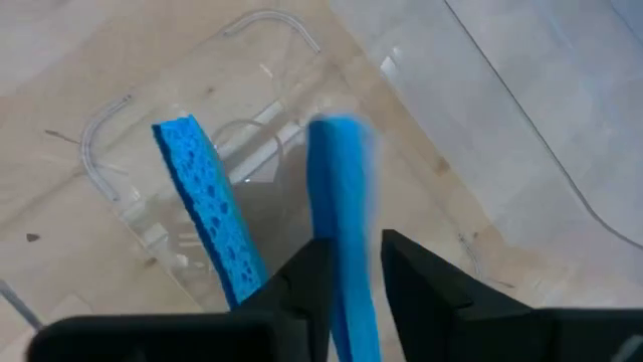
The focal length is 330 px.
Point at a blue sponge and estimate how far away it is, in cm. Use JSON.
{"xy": [191, 157], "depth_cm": 11.7}
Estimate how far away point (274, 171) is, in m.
0.188
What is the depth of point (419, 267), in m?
0.076
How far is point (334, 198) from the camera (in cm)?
11.0
